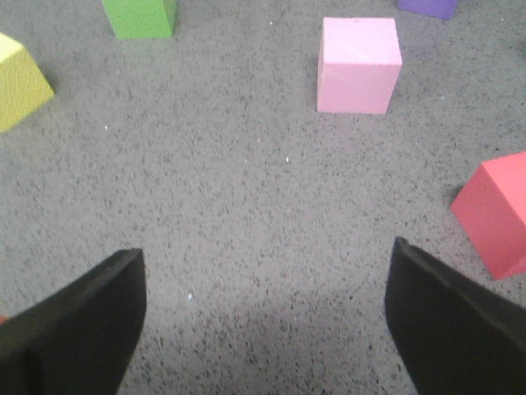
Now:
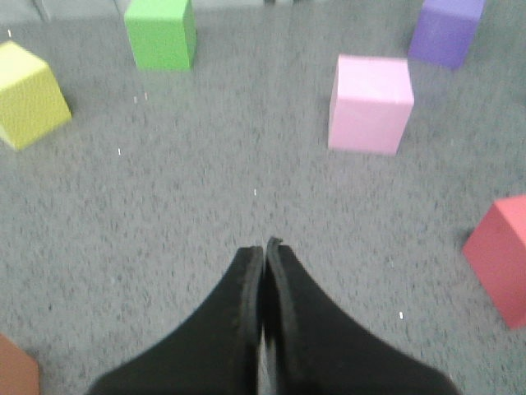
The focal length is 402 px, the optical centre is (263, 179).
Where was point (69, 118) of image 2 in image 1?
[52, 97]
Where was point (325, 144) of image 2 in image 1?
[315, 107]
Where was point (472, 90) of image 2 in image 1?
[463, 42]
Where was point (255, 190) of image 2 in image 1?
[245, 159]
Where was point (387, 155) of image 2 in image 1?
[377, 114]
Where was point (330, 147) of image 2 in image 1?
[320, 111]
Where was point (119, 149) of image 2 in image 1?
[106, 125]
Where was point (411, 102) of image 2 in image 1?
[399, 62]
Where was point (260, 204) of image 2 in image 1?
[251, 173]
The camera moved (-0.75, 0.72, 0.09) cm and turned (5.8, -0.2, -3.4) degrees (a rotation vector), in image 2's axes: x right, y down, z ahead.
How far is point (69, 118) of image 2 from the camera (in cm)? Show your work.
Same point in image 1: (52, 97)
Lens distortion: small
Without the rotation = (52, 97) rotated by (-5.8, 0.2, 3.4) degrees = (61, 127)
Parallax in y = 127 − 118 = 9 px, too small to triangulate
Depth ≈ 40.6 cm
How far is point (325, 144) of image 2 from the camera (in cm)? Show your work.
Same point in image 1: (315, 107)
Lens distortion: small
Without the rotation = (315, 107) rotated by (-5.8, 0.2, 3.4) degrees = (319, 152)
Parallax in y = 152 − 144 = 8 px, too small to triangulate
Depth ≈ 38.4 cm
